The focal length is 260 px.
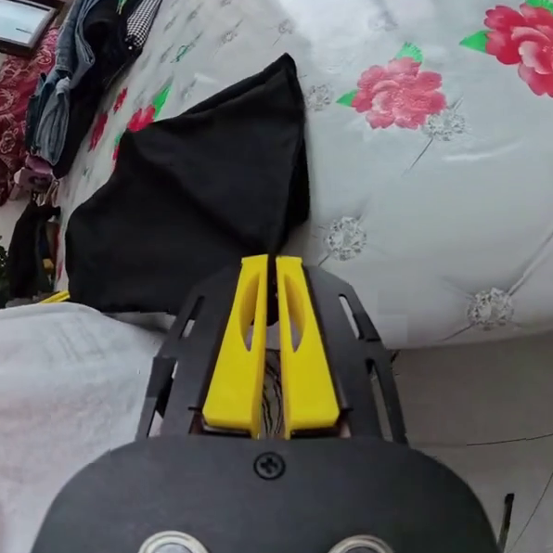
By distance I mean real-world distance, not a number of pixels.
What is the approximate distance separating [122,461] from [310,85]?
0.321m

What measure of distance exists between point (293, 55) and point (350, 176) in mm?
188

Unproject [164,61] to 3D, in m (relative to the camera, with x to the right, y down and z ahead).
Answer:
(-0.248, -0.486, 0.430)

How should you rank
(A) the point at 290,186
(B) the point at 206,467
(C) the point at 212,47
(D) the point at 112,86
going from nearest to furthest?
(B) the point at 206,467
(A) the point at 290,186
(C) the point at 212,47
(D) the point at 112,86

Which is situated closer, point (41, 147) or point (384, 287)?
point (384, 287)

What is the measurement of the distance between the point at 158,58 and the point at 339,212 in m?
0.633

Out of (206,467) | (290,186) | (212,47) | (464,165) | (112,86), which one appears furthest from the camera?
(112,86)

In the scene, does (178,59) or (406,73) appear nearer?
(406,73)

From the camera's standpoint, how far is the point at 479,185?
155 millimetres

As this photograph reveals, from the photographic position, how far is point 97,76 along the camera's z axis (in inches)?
22.49

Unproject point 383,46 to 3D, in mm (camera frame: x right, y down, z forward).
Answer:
(114, -231, 189)

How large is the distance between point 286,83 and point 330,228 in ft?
0.572

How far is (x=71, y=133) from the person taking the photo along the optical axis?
29.18 inches

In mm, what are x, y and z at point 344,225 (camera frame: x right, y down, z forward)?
(58, -42, 213)

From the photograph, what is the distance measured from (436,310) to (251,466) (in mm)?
184

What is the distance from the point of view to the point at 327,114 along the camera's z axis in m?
0.225

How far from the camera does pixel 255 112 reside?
10.27 inches

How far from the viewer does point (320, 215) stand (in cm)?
22.6

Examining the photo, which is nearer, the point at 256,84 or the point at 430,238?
the point at 430,238

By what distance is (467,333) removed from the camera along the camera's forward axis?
0.172 metres

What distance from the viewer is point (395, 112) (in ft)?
0.622

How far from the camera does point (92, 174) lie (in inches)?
25.28

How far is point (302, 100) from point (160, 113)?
1.071 ft
